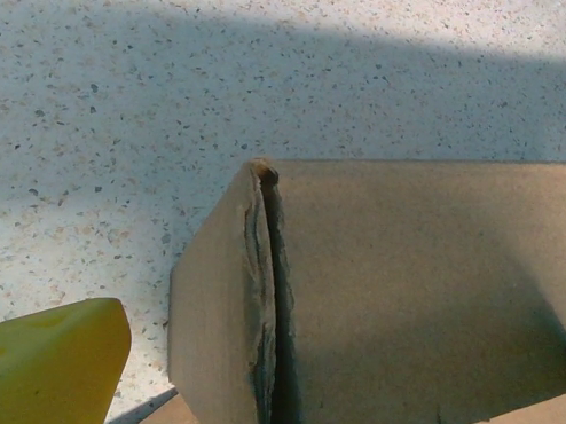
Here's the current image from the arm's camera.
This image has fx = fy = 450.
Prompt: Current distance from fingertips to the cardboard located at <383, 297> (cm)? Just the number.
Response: 1.6

